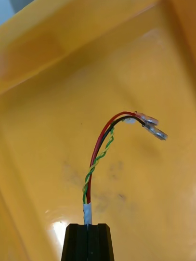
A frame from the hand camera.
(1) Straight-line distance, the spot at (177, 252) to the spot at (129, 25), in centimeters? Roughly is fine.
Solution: 23 cm.
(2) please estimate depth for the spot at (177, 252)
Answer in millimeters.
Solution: 200 mm.
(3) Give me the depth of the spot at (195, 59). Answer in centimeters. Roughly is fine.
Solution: 17 cm.
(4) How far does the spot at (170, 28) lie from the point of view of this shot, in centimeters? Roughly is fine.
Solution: 17 cm.
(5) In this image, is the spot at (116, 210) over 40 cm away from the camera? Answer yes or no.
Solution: No.
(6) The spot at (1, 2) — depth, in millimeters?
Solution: 213 mm.
